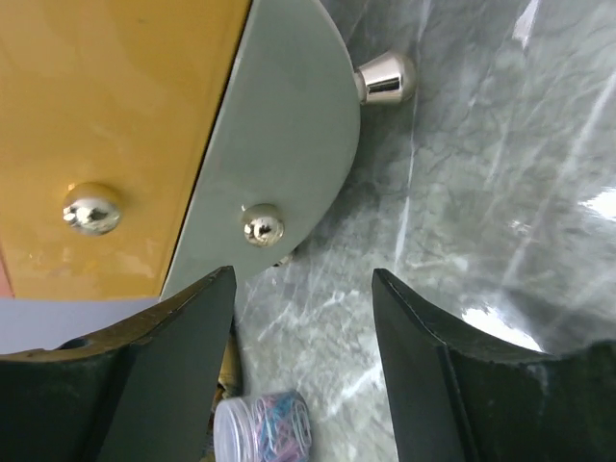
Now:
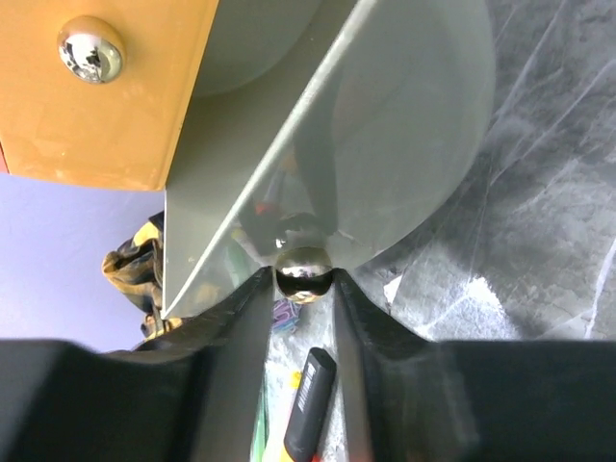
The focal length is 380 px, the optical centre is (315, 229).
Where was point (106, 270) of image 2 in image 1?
hidden
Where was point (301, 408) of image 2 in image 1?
out of view
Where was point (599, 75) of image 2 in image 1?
[589, 288]
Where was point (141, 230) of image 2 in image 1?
hidden
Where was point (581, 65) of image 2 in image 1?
[570, 274]
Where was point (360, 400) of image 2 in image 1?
on the gripper
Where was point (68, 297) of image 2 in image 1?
hidden
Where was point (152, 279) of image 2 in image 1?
hidden
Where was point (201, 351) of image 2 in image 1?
on the gripper
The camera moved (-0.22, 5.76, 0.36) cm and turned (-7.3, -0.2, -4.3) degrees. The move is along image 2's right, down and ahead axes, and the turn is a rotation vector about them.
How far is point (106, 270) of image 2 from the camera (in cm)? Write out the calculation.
Match in image 1: hidden, so can't triangulate
Estimated depth ≈ 43.3 cm
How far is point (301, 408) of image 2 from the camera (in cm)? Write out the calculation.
Match in image 1: out of view, so can't triangulate
Estimated depth ≈ 24.0 cm
